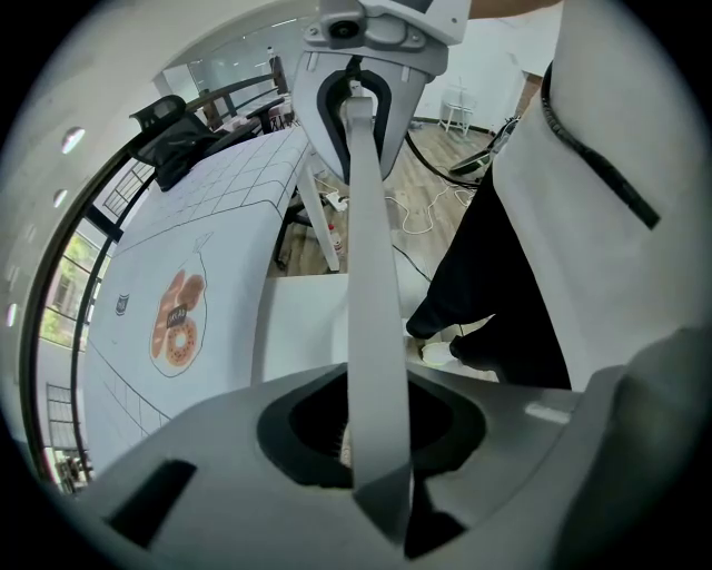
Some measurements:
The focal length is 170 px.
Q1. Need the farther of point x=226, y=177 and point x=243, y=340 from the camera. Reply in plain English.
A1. I think point x=226, y=177.

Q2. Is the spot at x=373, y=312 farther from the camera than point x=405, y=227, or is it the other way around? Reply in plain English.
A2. That's point x=405, y=227.

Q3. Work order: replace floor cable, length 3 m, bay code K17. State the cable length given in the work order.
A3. 3 m

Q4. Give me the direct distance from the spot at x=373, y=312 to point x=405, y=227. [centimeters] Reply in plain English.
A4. About 119.8 cm, straight-line.

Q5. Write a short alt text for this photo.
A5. Fisheye view from a gripper beside a white printed table, with a person in dark trousers standing nearby.

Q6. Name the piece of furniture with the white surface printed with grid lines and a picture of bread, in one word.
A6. Table

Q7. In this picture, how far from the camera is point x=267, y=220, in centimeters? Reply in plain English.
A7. Roughly 21.1 cm from the viewpoint.

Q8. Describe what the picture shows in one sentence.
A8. A wide-angle camera looks along a grey and white gripper in a bright room with a covered table on the left, a person's legs on the right, and cables on the wooden floor.

